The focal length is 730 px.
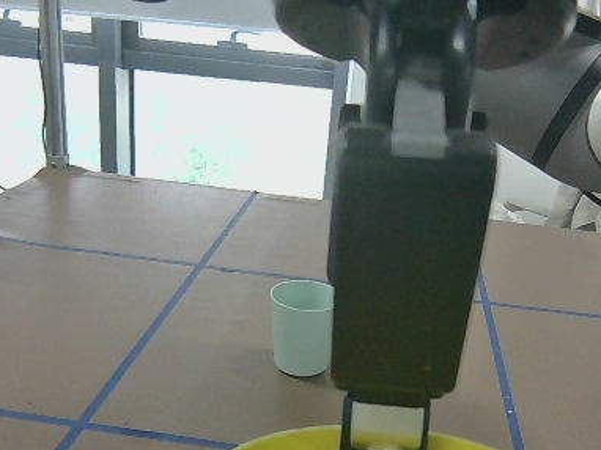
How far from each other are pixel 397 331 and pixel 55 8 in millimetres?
1328

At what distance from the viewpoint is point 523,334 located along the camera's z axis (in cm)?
90.7

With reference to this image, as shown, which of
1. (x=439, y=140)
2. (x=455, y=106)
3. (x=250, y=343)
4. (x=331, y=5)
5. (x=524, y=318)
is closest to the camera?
(x=439, y=140)

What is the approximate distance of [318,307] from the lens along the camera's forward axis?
0.792 meters

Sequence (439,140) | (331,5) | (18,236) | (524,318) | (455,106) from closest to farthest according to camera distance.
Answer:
(439,140), (455,106), (331,5), (524,318), (18,236)

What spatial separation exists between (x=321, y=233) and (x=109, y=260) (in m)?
0.356

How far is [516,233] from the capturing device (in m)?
1.300

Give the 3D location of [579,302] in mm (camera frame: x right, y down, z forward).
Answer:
(398, 111, 1024)

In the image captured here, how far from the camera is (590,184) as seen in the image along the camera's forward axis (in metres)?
0.563

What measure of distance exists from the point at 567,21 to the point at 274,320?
0.598 meters

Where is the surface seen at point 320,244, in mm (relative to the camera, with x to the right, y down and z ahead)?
(31, 31, 1157)

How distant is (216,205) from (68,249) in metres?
0.322

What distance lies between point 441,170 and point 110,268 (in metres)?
0.907

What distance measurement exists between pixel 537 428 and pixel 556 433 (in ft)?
0.060

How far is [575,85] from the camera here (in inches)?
20.78

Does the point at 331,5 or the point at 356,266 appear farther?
the point at 331,5

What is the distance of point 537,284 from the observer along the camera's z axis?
1.076 m

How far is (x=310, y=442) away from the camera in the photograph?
0.202 metres

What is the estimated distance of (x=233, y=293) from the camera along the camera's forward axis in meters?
0.952

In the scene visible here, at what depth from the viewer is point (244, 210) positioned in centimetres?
128.6

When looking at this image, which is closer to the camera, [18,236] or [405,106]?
[405,106]

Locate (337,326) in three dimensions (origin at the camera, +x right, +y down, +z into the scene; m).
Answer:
(0.008, 0.022, 0.157)

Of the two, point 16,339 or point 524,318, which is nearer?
point 16,339
